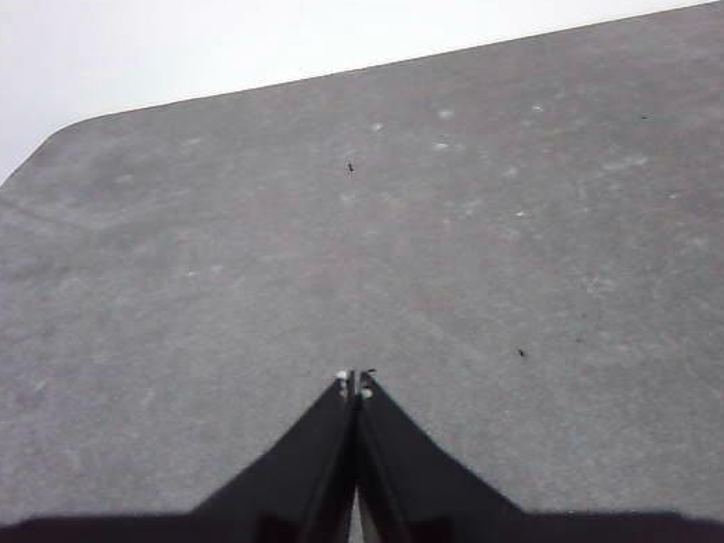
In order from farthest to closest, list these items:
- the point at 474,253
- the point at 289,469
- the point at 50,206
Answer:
the point at 50,206 → the point at 474,253 → the point at 289,469

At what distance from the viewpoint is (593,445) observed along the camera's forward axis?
10.04 inches

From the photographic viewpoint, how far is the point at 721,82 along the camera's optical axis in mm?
536

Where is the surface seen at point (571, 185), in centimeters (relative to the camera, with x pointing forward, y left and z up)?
(43.2, -14.3, 5.9)

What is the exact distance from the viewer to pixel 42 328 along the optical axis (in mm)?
397

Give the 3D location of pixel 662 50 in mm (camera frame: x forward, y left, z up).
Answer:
(625, -296, 218)

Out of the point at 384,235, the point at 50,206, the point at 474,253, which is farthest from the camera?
the point at 50,206

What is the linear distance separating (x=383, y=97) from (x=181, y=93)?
0.847ft

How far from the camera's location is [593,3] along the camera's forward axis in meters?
0.729

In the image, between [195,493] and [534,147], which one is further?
[534,147]

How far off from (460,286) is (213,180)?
0.279 metres

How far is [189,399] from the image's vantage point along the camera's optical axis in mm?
318

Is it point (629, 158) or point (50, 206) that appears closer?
point (629, 158)

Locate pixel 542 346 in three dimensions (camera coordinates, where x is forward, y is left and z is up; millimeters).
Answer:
(308, -88, -36)

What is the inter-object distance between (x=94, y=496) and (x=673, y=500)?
0.236 meters

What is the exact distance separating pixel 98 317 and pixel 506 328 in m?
0.252

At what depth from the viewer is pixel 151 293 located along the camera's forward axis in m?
0.408

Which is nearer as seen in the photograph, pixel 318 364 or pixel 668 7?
pixel 318 364

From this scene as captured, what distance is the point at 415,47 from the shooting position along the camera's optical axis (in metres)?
0.738

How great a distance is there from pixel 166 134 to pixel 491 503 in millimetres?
657

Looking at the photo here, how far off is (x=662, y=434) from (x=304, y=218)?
0.922 feet

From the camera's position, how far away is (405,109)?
611 millimetres

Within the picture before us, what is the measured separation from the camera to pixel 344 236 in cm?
42.8
